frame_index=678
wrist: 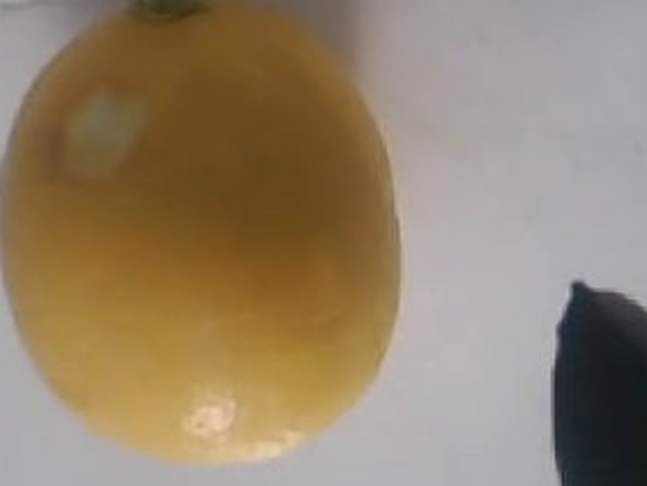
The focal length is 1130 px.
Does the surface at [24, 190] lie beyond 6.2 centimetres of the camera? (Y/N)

Y

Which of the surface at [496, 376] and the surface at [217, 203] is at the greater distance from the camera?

surface at [496, 376]

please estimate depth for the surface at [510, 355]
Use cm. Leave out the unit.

19.4

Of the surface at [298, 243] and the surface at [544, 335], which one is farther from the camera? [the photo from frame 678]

surface at [544, 335]

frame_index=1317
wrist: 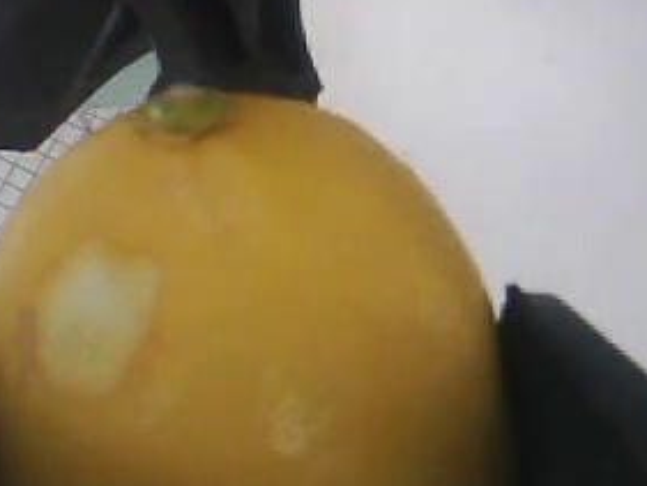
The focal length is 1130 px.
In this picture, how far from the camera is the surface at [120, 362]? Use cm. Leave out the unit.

9.4

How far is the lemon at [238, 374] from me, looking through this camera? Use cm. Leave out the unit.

9.3

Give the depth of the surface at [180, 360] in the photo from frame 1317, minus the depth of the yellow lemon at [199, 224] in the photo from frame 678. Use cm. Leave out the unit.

-3.8

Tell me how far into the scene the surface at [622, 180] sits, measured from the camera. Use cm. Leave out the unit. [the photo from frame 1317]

41.9

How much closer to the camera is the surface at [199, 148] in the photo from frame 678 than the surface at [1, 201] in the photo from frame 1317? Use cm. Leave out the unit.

18.1

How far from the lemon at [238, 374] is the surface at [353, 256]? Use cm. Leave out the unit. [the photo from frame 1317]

1.5

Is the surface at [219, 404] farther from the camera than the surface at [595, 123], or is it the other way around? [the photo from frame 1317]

surface at [595, 123]

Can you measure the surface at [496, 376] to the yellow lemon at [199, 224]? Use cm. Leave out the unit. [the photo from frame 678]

8.1

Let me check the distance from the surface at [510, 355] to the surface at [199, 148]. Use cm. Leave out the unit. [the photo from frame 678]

8.2

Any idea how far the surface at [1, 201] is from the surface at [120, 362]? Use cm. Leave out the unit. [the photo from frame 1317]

23.2

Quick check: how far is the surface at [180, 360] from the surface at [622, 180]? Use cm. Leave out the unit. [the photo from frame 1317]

34.8

